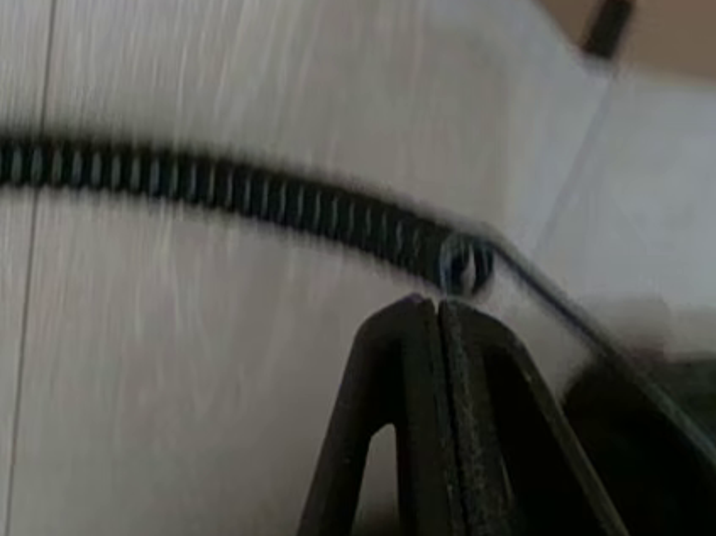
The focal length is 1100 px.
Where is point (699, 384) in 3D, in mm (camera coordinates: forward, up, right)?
(446, -48, 138)

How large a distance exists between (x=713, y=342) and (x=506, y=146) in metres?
0.172

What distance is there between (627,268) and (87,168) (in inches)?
9.10

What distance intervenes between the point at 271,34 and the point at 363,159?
0.059m

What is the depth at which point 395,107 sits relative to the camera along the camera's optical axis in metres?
0.375

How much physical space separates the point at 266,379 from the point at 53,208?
11.8 cm

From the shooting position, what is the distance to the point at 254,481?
0.473 m

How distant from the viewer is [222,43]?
1.121 ft

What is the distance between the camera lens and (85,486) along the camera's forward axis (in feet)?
1.461

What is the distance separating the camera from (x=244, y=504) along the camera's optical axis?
0.481 metres

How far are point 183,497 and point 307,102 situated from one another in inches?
7.61

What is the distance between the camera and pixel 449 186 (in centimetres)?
40.4

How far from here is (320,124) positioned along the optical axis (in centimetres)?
37.0

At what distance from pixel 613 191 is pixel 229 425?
0.179 metres

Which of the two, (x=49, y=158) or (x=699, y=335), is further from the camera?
(x=699, y=335)

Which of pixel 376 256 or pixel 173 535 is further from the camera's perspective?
pixel 173 535

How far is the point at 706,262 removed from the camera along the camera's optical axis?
0.473 metres

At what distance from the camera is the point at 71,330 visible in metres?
0.394

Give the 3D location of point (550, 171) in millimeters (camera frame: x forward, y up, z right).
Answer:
(415, 35, 71)

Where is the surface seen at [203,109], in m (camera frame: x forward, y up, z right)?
(0.353, 0.049, -0.049)
